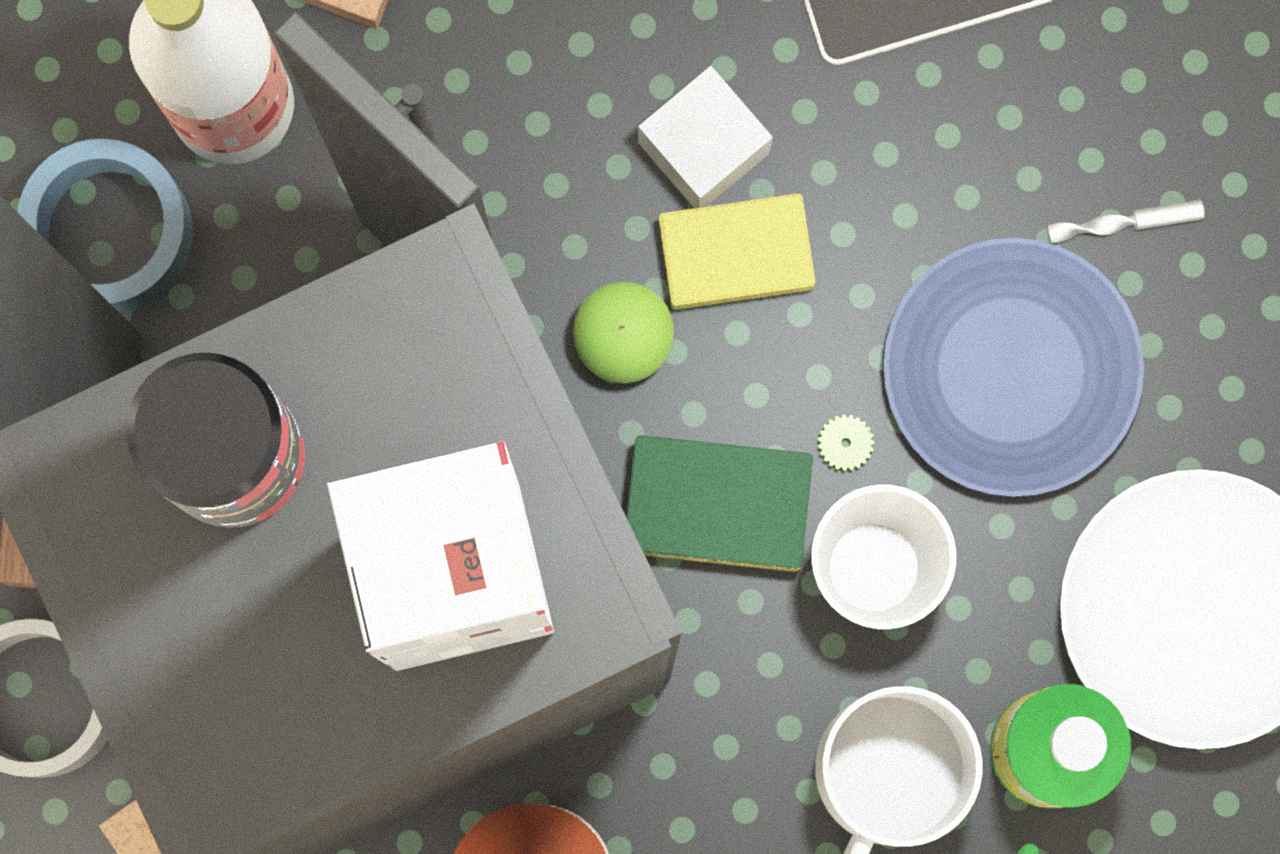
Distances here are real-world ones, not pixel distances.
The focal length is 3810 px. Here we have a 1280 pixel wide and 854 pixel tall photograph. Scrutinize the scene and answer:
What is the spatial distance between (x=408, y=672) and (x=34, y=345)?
0.979ft

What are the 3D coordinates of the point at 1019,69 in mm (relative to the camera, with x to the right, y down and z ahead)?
(232, -218, 2328)

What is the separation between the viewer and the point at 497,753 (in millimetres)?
2020

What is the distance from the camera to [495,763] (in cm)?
216.7

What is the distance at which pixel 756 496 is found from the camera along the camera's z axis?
227.0 centimetres

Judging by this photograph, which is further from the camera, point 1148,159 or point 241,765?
point 1148,159

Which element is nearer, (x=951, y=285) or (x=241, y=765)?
(x=241, y=765)

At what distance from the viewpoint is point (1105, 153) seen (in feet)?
7.621

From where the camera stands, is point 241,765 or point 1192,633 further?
point 1192,633

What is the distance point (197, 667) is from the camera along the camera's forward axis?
1725mm

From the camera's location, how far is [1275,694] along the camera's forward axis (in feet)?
7.428

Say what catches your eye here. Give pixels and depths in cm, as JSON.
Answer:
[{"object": "sponge", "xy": [719, 502], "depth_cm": 227.0}]

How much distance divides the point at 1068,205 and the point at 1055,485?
17.5 centimetres

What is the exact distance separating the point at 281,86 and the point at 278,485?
623 mm

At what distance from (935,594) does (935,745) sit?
120 millimetres

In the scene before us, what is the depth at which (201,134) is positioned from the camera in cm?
222.4

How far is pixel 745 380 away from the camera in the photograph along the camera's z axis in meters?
2.308

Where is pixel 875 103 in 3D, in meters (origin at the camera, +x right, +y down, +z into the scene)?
(0.144, -0.197, 2.326)
